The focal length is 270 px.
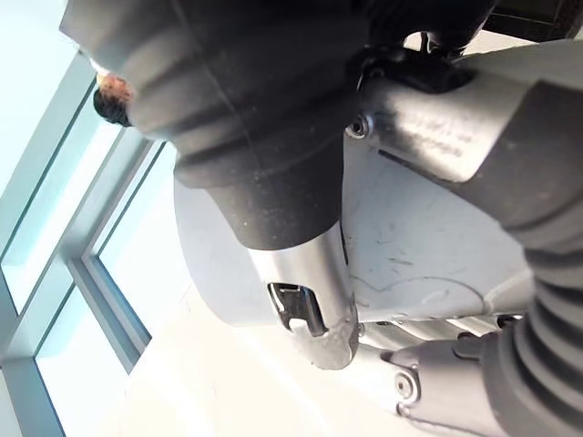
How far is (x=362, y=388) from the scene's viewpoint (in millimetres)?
93

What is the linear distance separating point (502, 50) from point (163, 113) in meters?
0.08

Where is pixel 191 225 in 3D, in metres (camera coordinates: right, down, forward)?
(-0.035, -0.002, 0.103)

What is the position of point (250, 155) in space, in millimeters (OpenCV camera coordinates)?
(-7, -15, 56)

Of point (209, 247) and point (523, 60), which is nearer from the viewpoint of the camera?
point (523, 60)

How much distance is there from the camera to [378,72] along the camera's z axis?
0.213 ft

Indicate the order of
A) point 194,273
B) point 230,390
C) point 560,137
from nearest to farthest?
point 560,137 < point 194,273 < point 230,390

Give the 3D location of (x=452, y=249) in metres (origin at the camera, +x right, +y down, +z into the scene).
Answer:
(0.049, 0.006, 0.080)

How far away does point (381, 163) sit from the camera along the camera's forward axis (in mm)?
78

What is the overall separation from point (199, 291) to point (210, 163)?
0.223ft

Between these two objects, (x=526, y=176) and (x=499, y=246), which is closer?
(x=526, y=176)

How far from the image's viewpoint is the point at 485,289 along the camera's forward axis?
0.268ft

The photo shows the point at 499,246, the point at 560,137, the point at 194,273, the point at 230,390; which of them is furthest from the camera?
the point at 230,390

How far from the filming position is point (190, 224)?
10.3 centimetres

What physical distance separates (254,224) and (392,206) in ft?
0.14

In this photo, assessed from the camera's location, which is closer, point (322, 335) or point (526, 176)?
point (526, 176)

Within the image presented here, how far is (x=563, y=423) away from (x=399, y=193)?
6.0 centimetres

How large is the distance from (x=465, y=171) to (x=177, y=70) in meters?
0.06

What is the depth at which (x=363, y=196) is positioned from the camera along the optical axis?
0.267 feet

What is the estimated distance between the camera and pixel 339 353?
0.09 m

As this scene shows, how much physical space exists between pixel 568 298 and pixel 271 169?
2.46 inches

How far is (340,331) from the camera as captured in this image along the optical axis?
0.08 meters

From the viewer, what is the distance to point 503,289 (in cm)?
8.0
